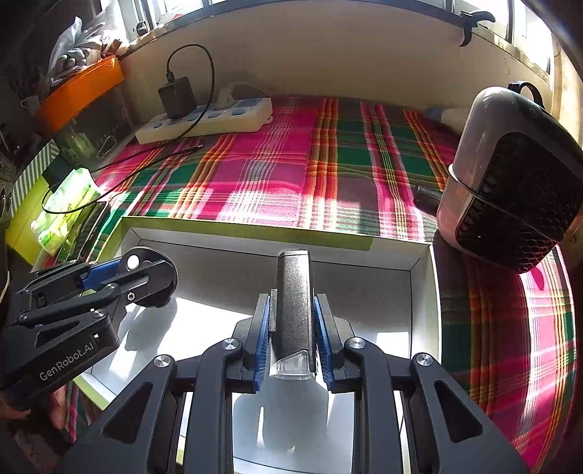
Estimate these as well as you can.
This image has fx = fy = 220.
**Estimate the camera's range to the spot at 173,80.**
255 mm

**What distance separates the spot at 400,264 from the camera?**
137 mm

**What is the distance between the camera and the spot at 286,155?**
236 mm

